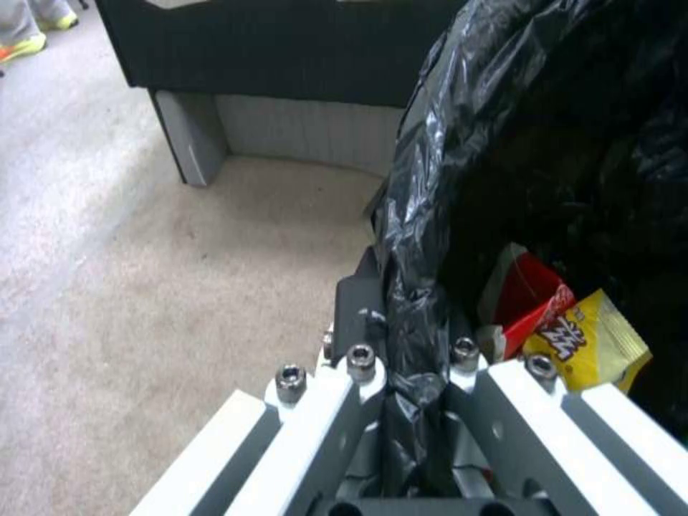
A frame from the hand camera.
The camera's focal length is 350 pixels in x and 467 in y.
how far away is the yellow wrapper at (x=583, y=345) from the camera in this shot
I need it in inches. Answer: 8.0 in
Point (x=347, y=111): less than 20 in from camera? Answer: nope
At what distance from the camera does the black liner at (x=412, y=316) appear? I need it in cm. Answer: 9.8 cm
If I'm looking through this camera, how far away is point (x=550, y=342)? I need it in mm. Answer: 207 mm
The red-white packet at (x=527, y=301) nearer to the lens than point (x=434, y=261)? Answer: nope
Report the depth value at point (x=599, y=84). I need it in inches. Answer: 6.0 in
